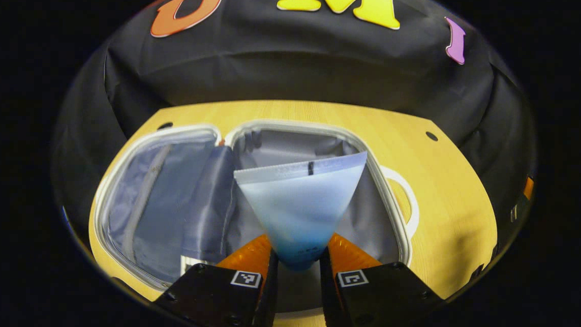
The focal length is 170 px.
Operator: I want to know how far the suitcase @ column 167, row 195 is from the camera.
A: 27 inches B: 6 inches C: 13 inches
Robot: B: 6 inches
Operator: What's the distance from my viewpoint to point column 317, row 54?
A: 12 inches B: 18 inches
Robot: A: 12 inches
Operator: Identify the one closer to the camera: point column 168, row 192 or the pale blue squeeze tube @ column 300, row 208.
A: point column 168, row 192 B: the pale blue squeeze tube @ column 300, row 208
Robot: B: the pale blue squeeze tube @ column 300, row 208
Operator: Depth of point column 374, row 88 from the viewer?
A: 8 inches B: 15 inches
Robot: B: 15 inches
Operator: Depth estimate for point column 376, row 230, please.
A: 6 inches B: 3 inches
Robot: A: 6 inches
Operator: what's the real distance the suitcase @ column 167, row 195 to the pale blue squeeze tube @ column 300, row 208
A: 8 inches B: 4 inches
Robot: A: 8 inches
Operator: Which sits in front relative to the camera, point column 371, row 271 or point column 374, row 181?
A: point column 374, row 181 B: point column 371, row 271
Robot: B: point column 371, row 271
